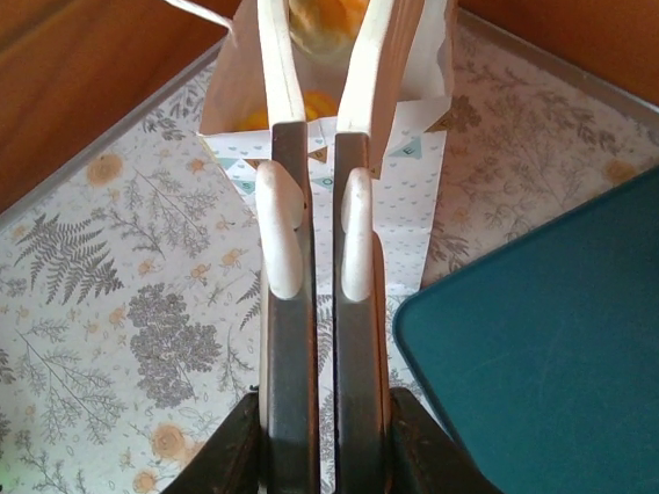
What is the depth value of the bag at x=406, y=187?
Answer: 9.8 inches
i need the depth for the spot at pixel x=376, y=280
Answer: 3.4 inches
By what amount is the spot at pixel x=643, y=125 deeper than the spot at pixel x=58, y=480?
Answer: 3.0 inches
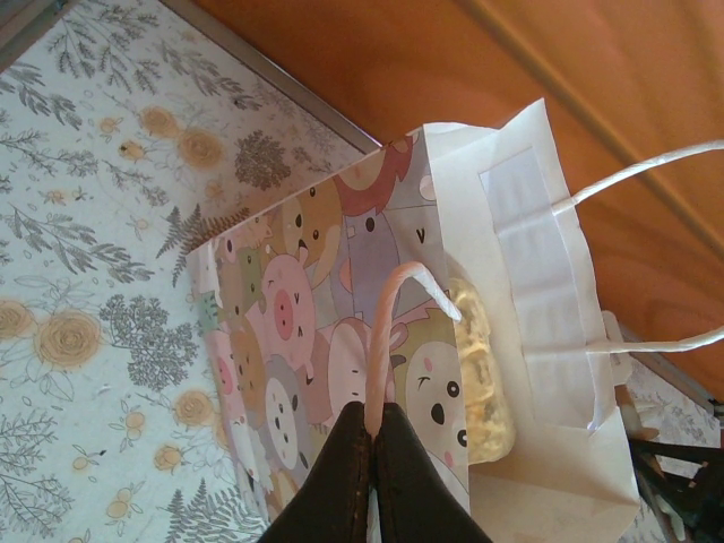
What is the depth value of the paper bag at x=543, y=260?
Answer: 8.7 inches
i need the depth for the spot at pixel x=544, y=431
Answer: 9.1 inches
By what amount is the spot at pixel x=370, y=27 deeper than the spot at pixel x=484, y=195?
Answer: 7.6 inches
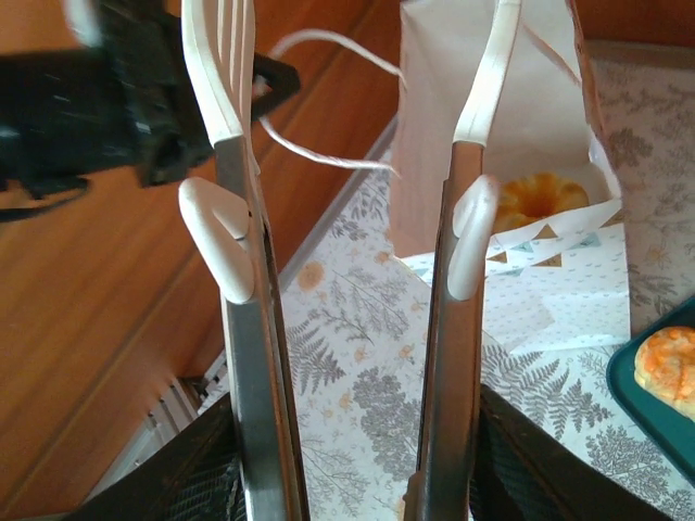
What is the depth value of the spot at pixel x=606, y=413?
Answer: 14.7 inches
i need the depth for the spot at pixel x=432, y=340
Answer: 3.3 inches
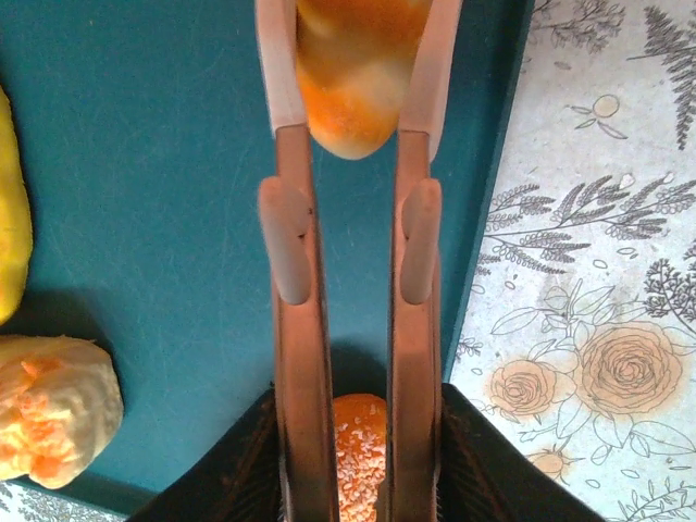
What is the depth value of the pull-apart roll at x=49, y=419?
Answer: 6.8 inches
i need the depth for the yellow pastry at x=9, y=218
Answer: 7.2 inches
